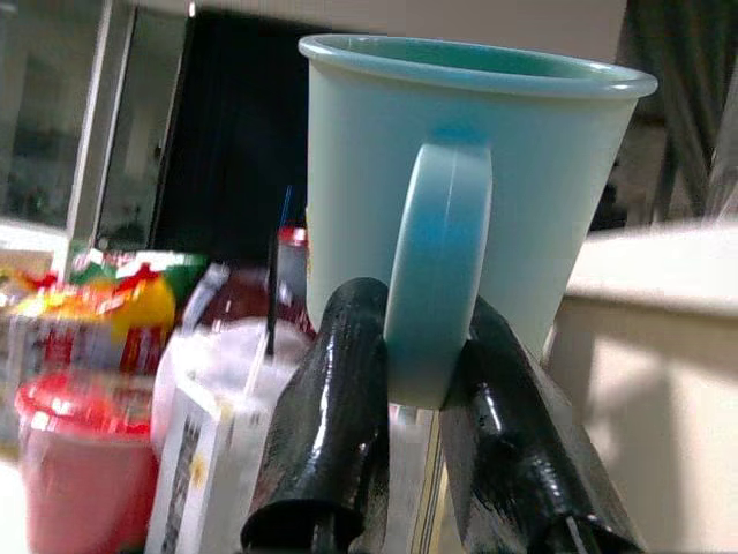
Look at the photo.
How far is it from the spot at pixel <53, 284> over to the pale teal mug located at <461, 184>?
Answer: 47.8 cm.
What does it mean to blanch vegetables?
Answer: Boil briefly, then cool in ice water
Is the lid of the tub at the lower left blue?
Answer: No, it's red.
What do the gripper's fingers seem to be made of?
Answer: Shiny black plastic or rubber
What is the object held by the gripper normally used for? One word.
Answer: Drinking
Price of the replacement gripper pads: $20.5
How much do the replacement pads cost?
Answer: The replacement gripper pads cost $20.5.
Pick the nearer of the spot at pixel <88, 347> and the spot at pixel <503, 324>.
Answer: The spot at pixel <503, 324>.
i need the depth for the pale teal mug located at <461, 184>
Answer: 7.1 cm.
